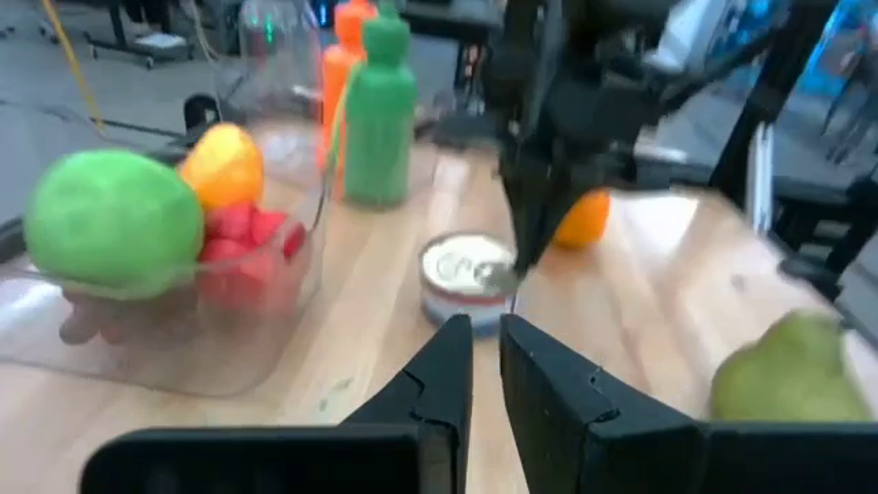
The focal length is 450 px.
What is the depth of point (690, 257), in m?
0.492
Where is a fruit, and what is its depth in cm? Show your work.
Position in the image: (114, 217)
Edge pixels: (98, 283), (134, 153)
Apparent size = sqrt((134 - 98)^2 + (283 - 153)^2) = 135 px
Physical size: about 6.9 cm
Distance = focal length * physical size / apparent size = 450 * 6.9 / 135 = 23.0 cm
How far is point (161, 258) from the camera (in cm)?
23.0
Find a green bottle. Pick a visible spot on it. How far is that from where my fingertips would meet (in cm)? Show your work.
Where the fingertips would meet: at (483, 330), depth: about 11.0 cm
Green bottle: at (382, 91), depth: about 42.6 cm
Forward = object depth - fingertip depth = 42.6 - 11.0 = 31.6 cm
Right of the fingertips: about -6.8 cm
Down from the fingertips: about -17.4 cm
Straight-line distance = sqrt(forward^2 + right^2 + down^2) = sqrt(31.6^2 + (-6.8)^2 + (-17.4)^2) = 36.7 cm
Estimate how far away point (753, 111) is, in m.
0.613
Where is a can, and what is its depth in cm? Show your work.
Position in the image: (468, 280)
Edge pixels: (421, 283), (516, 283)
Apparent size = 516 - 421 = 95 px
Physical size: about 7.1 cm
Distance = focal length * physical size / apparent size = 450 * 7.1 / 95 = 33.6 cm
